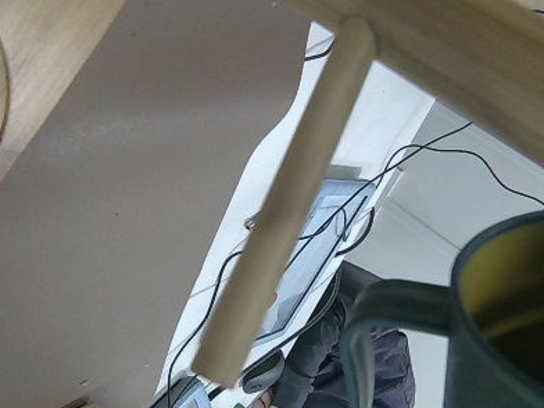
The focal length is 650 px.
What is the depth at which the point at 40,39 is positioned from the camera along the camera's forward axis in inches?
8.93

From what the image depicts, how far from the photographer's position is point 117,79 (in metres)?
0.285

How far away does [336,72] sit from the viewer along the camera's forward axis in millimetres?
136

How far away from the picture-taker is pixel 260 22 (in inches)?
13.51

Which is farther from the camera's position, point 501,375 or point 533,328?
point 533,328

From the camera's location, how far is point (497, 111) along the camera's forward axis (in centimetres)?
12.7

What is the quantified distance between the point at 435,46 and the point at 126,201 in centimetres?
24.4

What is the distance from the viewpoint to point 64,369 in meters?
0.407

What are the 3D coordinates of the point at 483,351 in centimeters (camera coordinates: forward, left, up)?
(11.6, -3.8, -2.7)

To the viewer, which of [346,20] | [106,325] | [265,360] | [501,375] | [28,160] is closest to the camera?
[501,375]

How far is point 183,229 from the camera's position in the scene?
417 millimetres

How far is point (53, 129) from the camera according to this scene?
27.3 centimetres

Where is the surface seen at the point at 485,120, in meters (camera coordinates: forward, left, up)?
(0.131, -0.043, 0.017)

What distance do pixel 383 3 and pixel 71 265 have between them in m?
0.255

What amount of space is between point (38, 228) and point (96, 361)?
16.3 cm

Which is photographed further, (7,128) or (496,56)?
(7,128)

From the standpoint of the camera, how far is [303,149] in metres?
0.129

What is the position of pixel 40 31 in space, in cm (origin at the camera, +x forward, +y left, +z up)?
(22.5, 8.0, 6.0)

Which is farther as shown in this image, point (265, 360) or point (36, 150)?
point (265, 360)

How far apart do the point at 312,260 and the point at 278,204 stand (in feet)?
2.749

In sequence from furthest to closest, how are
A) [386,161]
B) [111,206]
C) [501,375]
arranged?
1. [386,161]
2. [111,206]
3. [501,375]

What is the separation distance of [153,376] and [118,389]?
40 mm
